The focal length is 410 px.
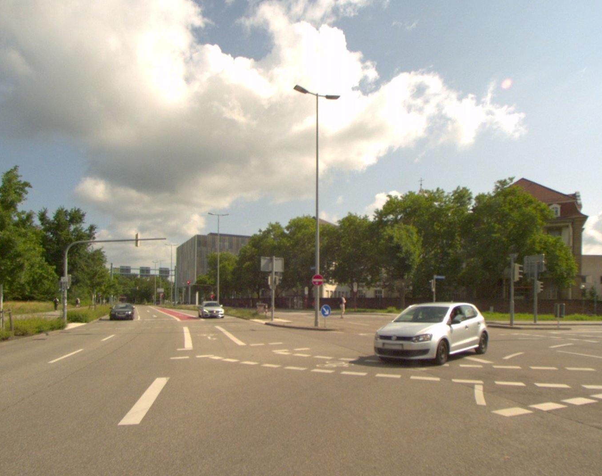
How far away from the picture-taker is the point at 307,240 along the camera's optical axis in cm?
8084

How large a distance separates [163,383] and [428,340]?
19.8 ft

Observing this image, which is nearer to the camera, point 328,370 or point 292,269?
point 328,370

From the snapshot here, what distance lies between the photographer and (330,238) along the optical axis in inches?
2832

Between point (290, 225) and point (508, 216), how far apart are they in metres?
37.0

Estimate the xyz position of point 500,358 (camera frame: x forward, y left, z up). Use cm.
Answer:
(1088, -550, -330)

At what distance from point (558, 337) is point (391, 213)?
167 ft

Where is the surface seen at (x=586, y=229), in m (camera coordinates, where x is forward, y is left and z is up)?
(64.81, -44.26, 0.98)

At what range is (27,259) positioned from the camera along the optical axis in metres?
16.4

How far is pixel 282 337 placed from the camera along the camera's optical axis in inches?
679

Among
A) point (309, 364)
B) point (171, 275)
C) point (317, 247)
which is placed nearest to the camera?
point (309, 364)

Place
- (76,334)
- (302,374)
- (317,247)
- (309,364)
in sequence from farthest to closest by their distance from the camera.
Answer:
(317,247) → (76,334) → (309,364) → (302,374)

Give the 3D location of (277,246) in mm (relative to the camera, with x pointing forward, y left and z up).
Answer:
(79265, 4566, -1979)

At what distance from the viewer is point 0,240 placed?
51.2ft

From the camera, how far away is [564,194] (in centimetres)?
6911

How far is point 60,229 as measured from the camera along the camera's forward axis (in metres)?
73.6

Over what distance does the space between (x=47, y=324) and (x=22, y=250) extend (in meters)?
4.76

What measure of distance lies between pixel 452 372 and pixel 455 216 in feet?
177

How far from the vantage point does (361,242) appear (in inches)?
2842

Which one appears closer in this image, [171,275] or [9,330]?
[9,330]

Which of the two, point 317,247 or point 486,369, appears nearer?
point 486,369

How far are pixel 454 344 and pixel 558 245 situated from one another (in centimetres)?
5461

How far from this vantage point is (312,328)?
70.2 feet
